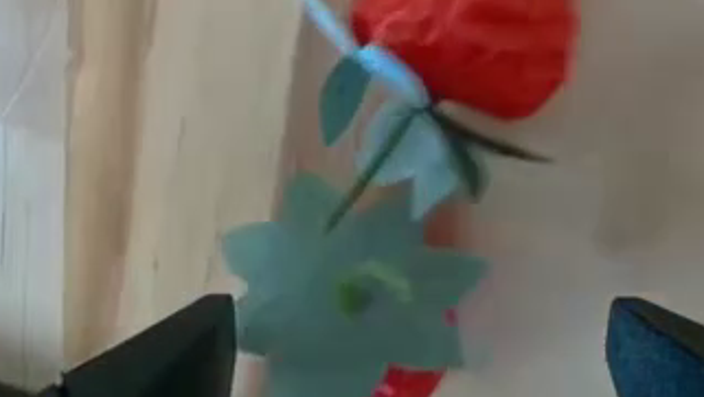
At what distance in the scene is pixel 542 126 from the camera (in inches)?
4.97

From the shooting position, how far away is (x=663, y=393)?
9.0 cm

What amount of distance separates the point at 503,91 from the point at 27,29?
10.8 cm

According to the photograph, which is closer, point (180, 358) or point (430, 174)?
point (180, 358)

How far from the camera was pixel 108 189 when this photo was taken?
0.16m

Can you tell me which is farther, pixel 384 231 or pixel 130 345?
pixel 384 231

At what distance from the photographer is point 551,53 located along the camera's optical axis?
3.86 inches

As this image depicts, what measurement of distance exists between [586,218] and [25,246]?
5.03 inches

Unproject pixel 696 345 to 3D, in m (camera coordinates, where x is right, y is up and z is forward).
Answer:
(0.042, -0.018, 0.086)

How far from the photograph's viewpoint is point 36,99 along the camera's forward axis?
15.7 cm

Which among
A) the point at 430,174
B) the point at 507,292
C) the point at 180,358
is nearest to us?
the point at 180,358

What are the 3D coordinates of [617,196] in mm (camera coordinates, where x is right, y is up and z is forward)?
(48, 0, 127)

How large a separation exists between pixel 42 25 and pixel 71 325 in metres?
0.07

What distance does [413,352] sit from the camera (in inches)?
4.50

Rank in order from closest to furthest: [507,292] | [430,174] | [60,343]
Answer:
[430,174], [507,292], [60,343]

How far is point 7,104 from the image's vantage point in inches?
6.27

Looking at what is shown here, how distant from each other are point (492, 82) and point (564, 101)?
0.03 meters

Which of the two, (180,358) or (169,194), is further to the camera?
(169,194)

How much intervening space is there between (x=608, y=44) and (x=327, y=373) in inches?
2.85

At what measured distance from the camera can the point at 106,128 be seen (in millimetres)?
154

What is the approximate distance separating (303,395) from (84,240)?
0.249 feet

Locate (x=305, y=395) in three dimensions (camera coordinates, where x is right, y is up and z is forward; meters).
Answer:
(-0.007, -0.032, 0.116)

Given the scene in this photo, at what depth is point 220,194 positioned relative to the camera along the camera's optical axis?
15.0cm
